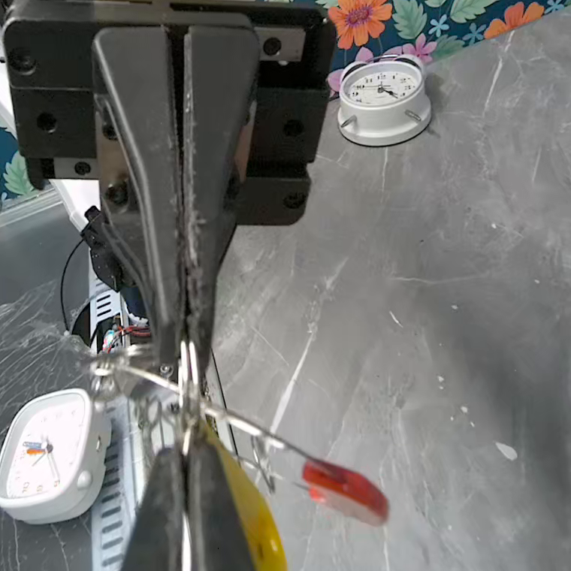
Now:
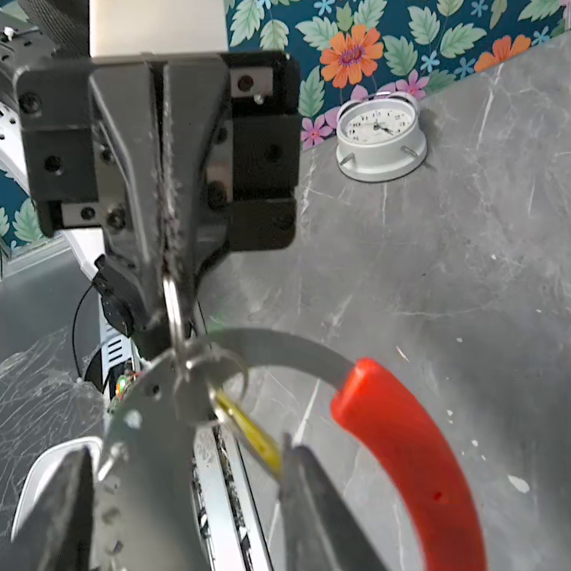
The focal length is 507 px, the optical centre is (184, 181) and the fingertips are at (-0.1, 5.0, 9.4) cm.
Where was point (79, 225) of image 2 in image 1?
[71, 177]
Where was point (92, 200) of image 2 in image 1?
[88, 157]
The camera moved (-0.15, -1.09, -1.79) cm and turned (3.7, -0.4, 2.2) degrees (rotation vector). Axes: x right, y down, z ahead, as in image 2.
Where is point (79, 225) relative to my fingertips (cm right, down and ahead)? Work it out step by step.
Match in image 1: (71, 177)
Lens distortion: small, but non-square pixels can throw off triangulation
Depth ≈ 20.6 cm
Right of the camera = (x - centre x) × depth / focal length = (79 - 184) × 20.6 / 507 = -4.3 cm
Down from the camera = (y - centre y) × depth / focal length = (225 - 181) × 20.6 / 507 = 1.8 cm
Offset = (right, down, depth) - fingertips = (-4.3, 1.8, 20.6) - (-0.1, 5.0, 9.4) = (-4.2, -3.2, 11.2) cm
Between the fingers? no
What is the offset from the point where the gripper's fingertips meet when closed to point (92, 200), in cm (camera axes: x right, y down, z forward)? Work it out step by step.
Match in image 1: (88, 157)
Lens distortion: small, but non-square pixels can throw off triangulation
Depth ≈ 19.5 cm
Right of the camera = (x - centre x) × depth / focal length = (92 - 184) × 19.5 / 507 = -3.5 cm
Down from the camera = (y - centre y) × depth / focal length = (200 - 181) × 19.5 / 507 = 0.7 cm
Offset = (right, down, depth) - fingertips = (-3.5, 0.7, 19.5) - (-0.1, 5.0, 9.4) = (-3.4, -4.3, 10.1) cm
Between the fingers? no
